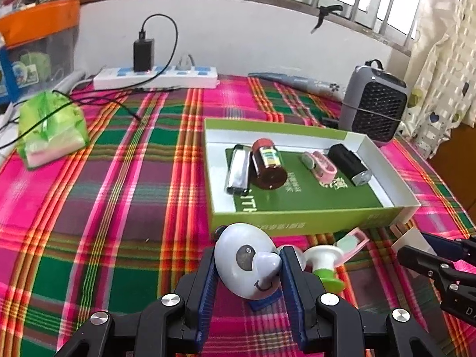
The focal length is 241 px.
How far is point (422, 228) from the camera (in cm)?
25.4
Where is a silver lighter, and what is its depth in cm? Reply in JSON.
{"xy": [238, 170], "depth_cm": 24.9}
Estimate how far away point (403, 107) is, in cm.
32.8
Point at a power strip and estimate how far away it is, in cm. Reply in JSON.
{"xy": [155, 77], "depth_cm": 39.9}
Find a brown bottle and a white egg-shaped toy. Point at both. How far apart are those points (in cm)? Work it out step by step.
Brown bottle: at (267, 164), depth ≈ 23.3 cm
White egg-shaped toy: at (243, 266), depth ≈ 10.6 cm
Difference across the image ≈ 6.4 cm
Depth difference = 23.3 - 10.6 = 12.7 cm
Total distance = sqrt(difference across the image^2 + depth difference^2) = sqrt(6.4^2 + 12.7^2) = 14.2 cm
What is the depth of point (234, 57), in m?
0.602
